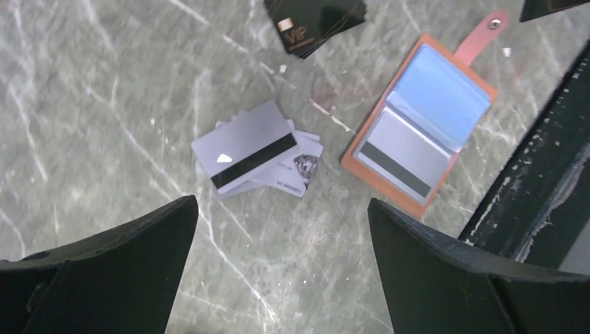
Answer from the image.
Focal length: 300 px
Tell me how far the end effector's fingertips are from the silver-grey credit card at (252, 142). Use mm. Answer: Approximately 139 mm
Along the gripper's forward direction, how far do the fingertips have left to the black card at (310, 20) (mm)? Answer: Approximately 204 mm
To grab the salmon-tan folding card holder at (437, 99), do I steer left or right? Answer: Right
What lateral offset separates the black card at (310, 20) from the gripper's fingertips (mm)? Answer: 19 mm right
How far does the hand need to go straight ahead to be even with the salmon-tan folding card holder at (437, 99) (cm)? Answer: Approximately 16.6 cm
